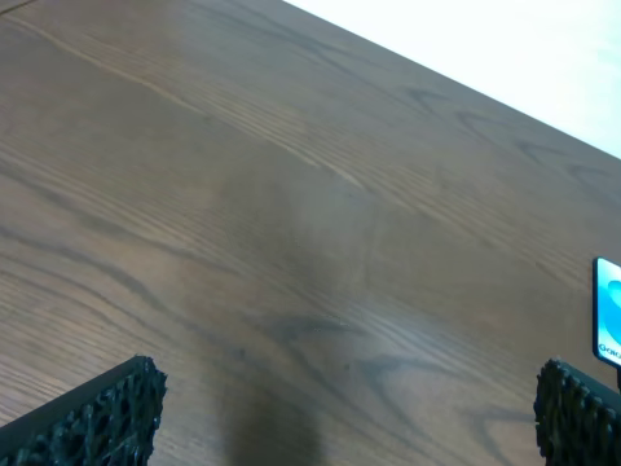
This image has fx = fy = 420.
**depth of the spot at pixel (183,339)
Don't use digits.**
Fifteen inches.

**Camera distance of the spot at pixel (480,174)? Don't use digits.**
Twenty-three inches.

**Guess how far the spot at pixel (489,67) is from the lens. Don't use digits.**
Twenty-six inches.

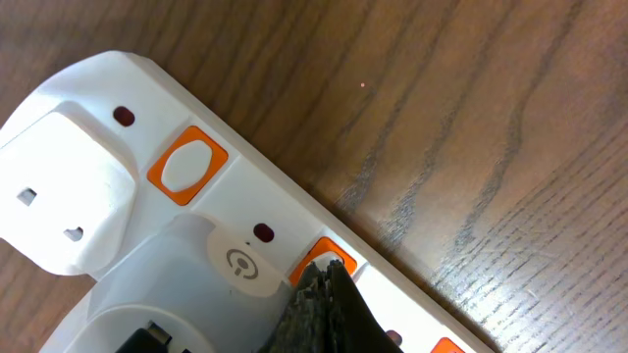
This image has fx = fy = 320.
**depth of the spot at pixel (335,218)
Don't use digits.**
Five inches.

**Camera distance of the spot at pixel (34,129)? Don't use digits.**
Four inches.

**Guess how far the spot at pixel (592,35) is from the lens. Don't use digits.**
Four inches.

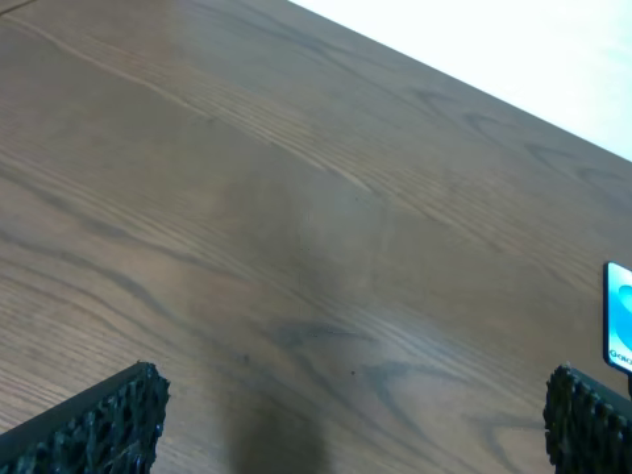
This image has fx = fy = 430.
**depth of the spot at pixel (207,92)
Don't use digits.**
Twenty-two inches.

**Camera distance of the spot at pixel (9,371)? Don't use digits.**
Thirteen inches.

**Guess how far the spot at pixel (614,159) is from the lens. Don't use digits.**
Twenty-seven inches.

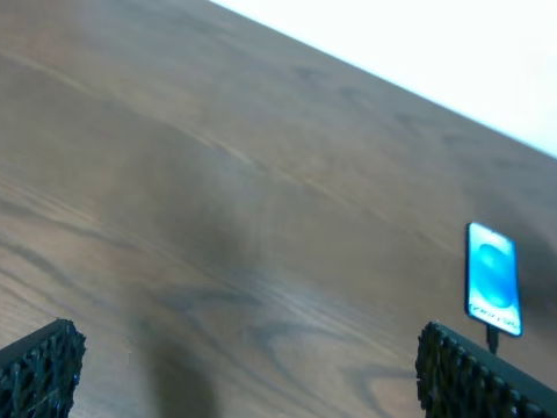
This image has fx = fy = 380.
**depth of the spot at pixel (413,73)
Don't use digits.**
Twenty-eight inches.

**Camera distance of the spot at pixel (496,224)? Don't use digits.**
Twenty-four inches.

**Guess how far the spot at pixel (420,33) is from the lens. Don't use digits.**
Twenty-six inches.

